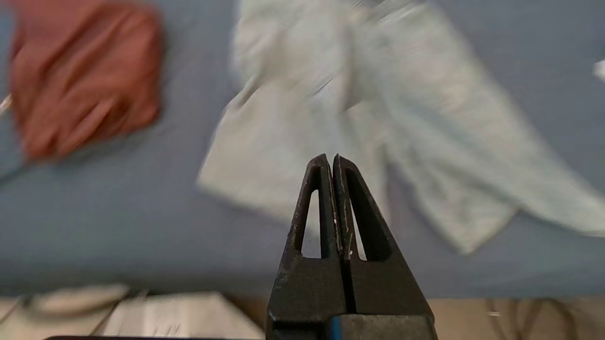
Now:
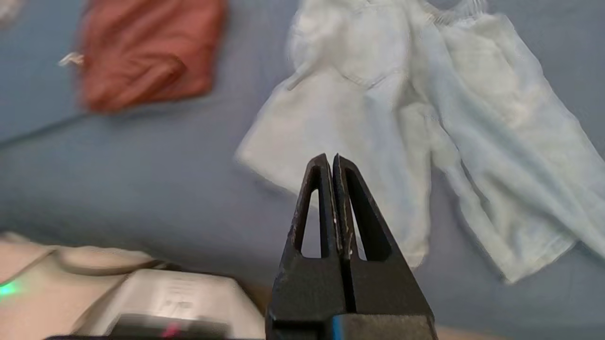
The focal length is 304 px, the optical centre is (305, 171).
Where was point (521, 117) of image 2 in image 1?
[457, 100]
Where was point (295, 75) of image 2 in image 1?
[243, 91]
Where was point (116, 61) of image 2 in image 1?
[57, 102]
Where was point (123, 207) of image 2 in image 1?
[93, 248]
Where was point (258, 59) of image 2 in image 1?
[204, 76]
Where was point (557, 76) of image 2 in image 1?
[485, 55]
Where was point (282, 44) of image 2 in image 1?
[226, 57]
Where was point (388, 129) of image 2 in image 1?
[338, 131]
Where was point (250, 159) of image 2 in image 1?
[212, 183]
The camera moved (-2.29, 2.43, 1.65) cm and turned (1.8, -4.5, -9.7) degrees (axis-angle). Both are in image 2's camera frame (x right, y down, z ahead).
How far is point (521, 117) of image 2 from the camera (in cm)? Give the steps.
Same point in image 1: (457, 100)
Lens distortion: small
With the camera's turn undone = (457, 100) rotated by (-1.8, 4.5, 9.7) degrees = (497, 137)
Shift in x = 497 − 521 = -24 px
Pixels from centre = 497 − 305 = 192 px
Depth = (focal length × move right − pixels from centre × move ahead) / shift = (304 × (-2.29) − 192 × 1.65) / (-24) = (-696.16 − 316.8) / (-24) = -1012.96 / (-24) = 42.2 cm
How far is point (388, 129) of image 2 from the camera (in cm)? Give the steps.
Same point in image 1: (338, 131)
Lens distortion: small
With the camera's turn undone = (338, 131) rotated by (-1.8, 4.5, 9.7) degrees = (368, 148)
Shift in x = 368 − 388 = -20 px
Pixels from centre = 368 − 305 = 63 px
Depth = (focal length × move right − pixels from centre × move ahead) / shift = (304 × (-2.29) − 63 × 1.65) / (-20) = (-696.16 − 103.95) / (-20) = -800.11 / (-20) = 40.0 cm
